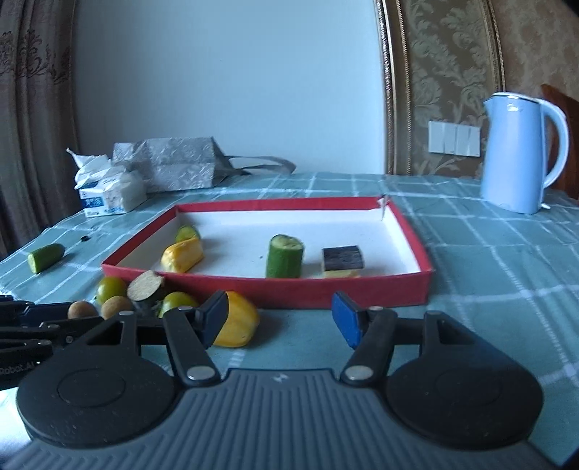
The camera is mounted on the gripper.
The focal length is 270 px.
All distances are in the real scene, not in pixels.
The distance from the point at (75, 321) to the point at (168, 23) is 1019 millimetres.
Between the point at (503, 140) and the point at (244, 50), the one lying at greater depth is the point at (244, 50).
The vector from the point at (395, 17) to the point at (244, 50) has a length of 472 millimetres.
